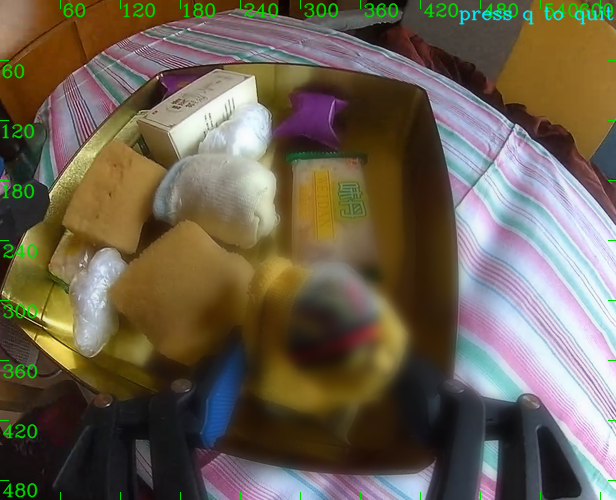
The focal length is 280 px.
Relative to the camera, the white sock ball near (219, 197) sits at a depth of 14.6 cm.
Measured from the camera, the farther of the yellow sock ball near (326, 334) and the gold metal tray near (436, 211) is the gold metal tray.
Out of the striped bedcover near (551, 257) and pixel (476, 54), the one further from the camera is pixel (476, 54).
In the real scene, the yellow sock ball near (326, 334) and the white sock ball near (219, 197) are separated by 9.8 cm, point to point.
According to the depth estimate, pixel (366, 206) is 17.3 cm from the camera.
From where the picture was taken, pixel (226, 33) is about 41.5 cm away.
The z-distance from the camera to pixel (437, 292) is 13.5 cm.
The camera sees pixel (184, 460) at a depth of 4.6 cm.
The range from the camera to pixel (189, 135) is 18.5 cm.
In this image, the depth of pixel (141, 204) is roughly 15.8 cm.
